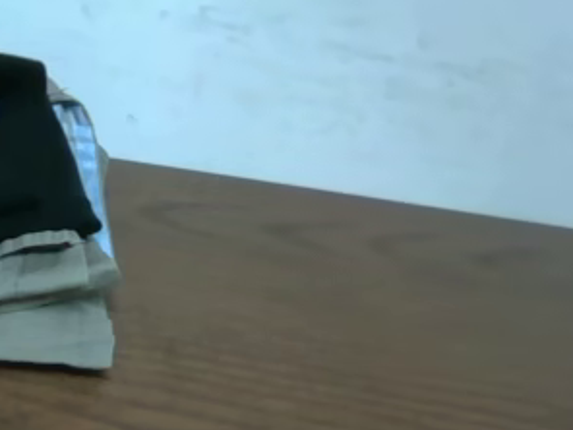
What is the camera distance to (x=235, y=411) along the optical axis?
1.134 ft

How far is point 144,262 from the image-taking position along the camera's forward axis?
1.488 ft

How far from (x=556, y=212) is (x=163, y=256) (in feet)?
1.534

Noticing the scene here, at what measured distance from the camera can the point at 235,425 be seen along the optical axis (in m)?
0.337

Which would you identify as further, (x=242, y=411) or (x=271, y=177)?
(x=271, y=177)

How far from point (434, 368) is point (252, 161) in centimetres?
28.2

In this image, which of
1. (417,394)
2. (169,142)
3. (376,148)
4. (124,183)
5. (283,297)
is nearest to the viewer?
(417,394)

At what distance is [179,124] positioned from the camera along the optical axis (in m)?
0.600

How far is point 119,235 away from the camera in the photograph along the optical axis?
0.477m

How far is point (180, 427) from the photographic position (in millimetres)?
322

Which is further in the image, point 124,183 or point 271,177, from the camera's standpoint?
point 271,177

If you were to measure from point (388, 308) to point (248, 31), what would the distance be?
0.270 meters

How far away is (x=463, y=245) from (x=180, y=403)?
1.254 feet

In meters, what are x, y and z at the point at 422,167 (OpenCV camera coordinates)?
(0.134, -0.047, 0.680)

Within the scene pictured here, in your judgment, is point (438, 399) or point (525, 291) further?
point (525, 291)

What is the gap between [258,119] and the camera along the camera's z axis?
61.6 cm

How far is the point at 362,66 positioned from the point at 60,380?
41.5 centimetres

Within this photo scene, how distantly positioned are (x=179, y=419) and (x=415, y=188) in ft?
1.409

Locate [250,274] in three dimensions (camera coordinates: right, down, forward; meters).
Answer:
(-0.029, 0.045, 0.483)

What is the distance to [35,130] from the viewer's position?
38.0 cm

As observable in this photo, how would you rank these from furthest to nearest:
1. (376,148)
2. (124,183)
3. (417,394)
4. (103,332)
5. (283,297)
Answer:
(376,148)
(124,183)
(283,297)
(417,394)
(103,332)

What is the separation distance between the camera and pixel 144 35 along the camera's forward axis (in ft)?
1.817

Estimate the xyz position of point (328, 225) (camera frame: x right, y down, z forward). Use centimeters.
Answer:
(3.5, 1.0, 59.7)
